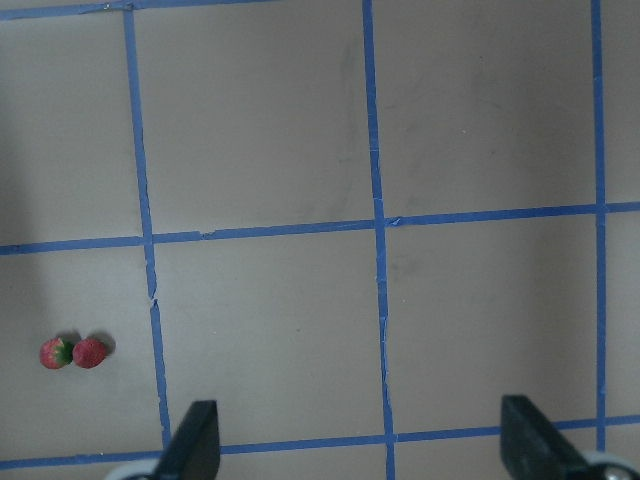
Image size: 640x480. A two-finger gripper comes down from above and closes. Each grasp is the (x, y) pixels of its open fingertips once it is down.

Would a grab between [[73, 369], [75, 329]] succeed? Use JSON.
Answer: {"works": true}

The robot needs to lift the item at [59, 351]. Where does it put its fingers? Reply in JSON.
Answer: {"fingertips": [[77, 327], [77, 372]]}

